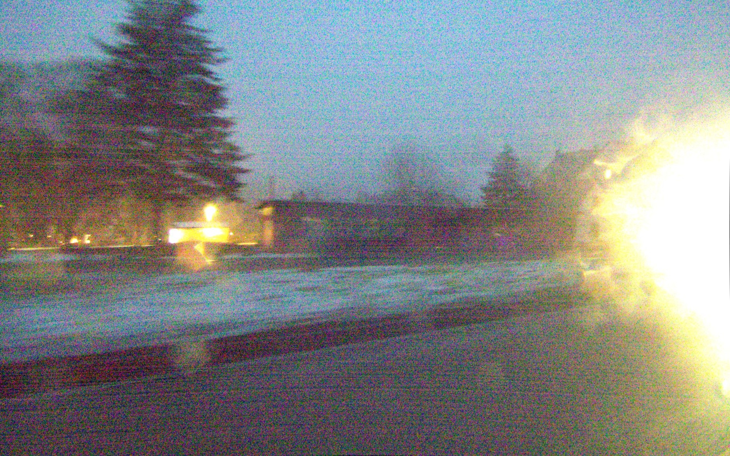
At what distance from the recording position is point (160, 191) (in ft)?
89.8

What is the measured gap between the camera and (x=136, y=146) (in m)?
27.0

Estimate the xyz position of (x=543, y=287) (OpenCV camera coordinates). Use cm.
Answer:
(412, 129, 876)

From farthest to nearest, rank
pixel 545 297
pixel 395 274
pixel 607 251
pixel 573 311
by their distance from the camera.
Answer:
1. pixel 607 251
2. pixel 395 274
3. pixel 545 297
4. pixel 573 311

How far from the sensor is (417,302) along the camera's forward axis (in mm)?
7285

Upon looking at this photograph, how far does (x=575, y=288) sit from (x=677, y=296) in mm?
2705

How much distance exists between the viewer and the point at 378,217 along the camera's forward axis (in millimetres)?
42048

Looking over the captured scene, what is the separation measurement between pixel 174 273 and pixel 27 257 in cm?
1480

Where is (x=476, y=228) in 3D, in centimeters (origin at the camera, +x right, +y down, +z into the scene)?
(1130, -24, 3891)

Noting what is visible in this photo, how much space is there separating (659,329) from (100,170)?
27034 mm

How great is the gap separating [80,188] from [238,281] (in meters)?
21.9

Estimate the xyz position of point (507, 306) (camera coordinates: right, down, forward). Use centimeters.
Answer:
(276, 143, 738)

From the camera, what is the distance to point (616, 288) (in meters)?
9.60

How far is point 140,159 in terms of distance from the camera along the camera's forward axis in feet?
82.9

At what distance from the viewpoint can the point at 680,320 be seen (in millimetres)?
6583

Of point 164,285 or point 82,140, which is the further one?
point 82,140

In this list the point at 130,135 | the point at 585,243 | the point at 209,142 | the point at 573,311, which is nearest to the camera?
the point at 573,311

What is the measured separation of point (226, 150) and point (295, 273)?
639 inches

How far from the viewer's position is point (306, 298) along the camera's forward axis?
27.3 ft

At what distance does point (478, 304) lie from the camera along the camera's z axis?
7.01 m

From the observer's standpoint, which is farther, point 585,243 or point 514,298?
point 585,243

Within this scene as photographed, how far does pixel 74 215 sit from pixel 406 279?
30288mm

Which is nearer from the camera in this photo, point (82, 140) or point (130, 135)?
point (130, 135)
